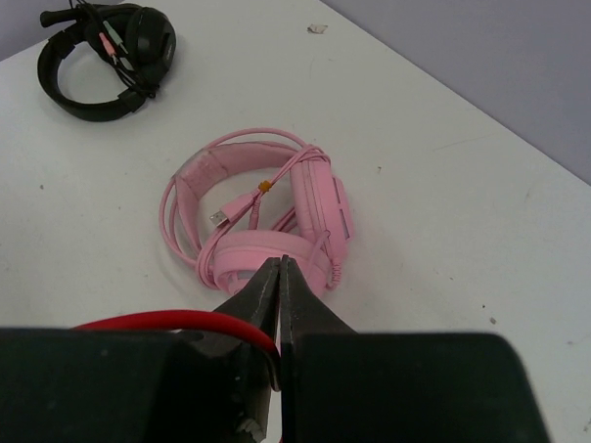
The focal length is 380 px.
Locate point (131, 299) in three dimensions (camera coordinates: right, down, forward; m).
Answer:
(-0.171, 0.082, 0.398)

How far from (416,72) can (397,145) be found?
0.134m

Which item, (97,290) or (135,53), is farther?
(135,53)

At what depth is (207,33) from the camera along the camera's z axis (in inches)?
23.00

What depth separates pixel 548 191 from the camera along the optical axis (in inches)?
17.58

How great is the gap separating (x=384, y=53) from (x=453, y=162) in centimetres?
20.5

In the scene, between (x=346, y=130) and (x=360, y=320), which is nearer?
(x=360, y=320)

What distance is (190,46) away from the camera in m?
0.573

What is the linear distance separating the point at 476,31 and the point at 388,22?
5.30 inches

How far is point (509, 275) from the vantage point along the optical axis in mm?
401

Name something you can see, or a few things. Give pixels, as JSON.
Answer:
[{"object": "cable", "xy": [179, 323]}]

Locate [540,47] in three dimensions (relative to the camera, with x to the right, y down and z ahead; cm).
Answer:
(25.9, -18.4, 40.1)

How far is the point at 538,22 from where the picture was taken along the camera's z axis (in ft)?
1.275

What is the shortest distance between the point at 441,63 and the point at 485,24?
82 mm

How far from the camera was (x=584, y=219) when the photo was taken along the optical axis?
428 millimetres

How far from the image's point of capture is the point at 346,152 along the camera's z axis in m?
0.478

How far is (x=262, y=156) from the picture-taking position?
423 millimetres

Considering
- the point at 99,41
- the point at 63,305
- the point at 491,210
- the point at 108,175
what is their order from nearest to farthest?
the point at 63,305 → the point at 491,210 → the point at 108,175 → the point at 99,41
